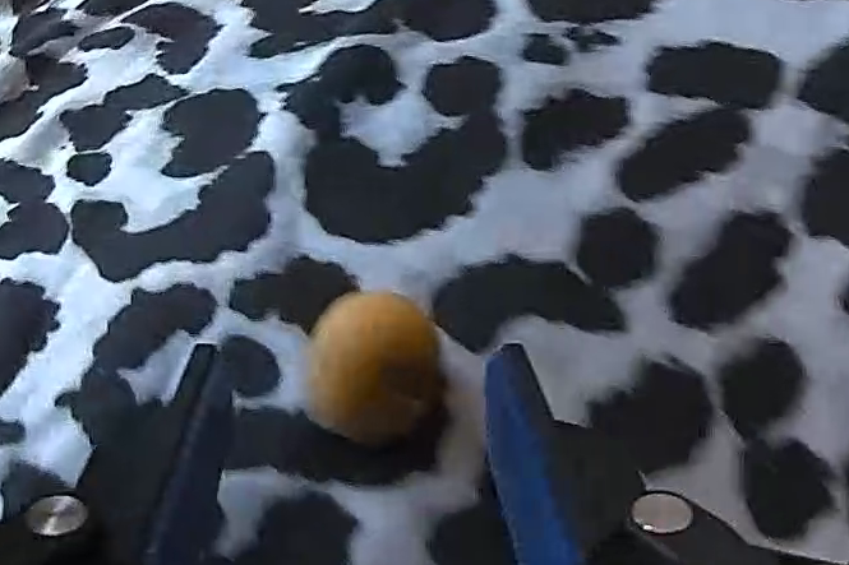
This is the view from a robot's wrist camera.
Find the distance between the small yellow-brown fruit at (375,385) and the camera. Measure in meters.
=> 0.13 m
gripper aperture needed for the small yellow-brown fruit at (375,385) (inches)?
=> 1 in
